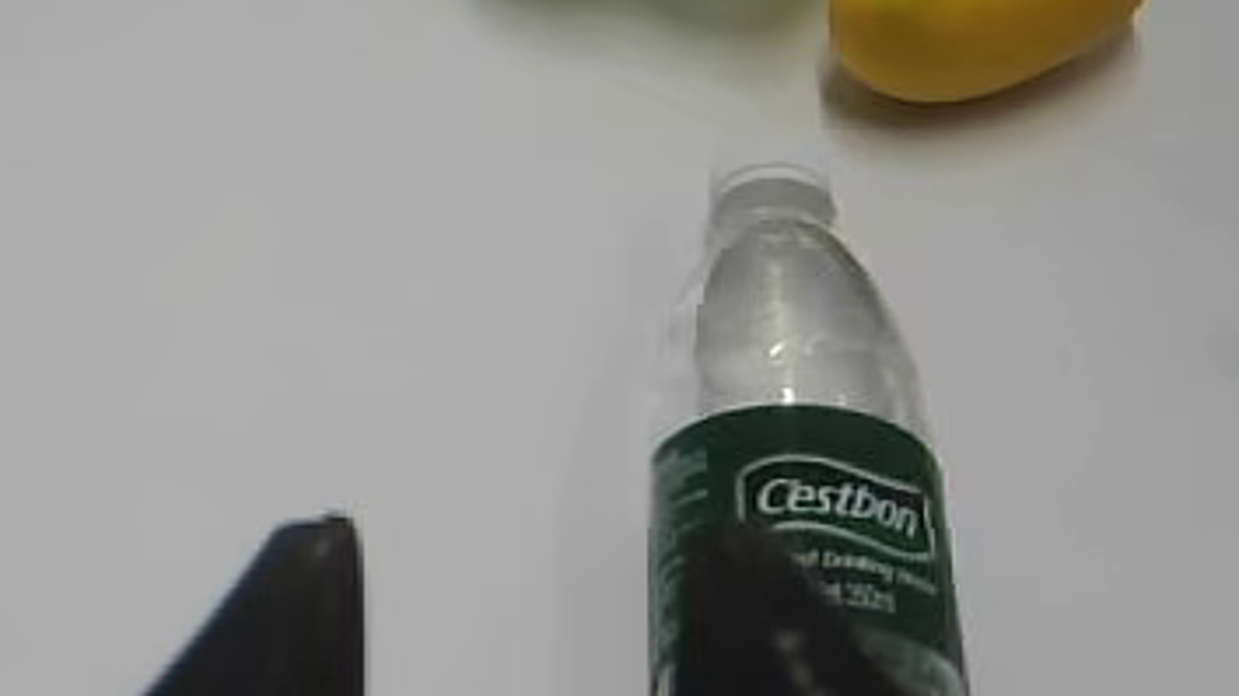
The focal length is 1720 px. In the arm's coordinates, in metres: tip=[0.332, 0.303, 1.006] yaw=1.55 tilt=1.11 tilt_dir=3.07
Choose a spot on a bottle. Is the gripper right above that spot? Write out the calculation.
Bottle: at (796, 403)
Going straight down, the gripper lands: below the image
Gap right in the image ≈ 0.087 m
Gap up in the image ≈ 0.160 m
Image right, in the arm's axes = (cos(yaw), sin(yaw)) = (cos(1.55), sin(1.55)) = (0.021, 1.000)
Image up, in the arm's axes = (-sin(yaw), cos(yaw)) = (-1.000, 0.021)
Move = gap right * image right + gap up * image up = 0.087 * (0.021, 1.000) + 0.160 * (-1.000, 0.021) = (-0.158, 0.090) m
Target = tip + move = (0.332, 0.303) + (-0.158, 0.090) = (0.174, 0.393) m
Length of the move = sqrt((-0.158)^2 + 0.090^2) = 0.182 m
Lined up (within 0.02 m)? 0.182 >= 0.02, so no
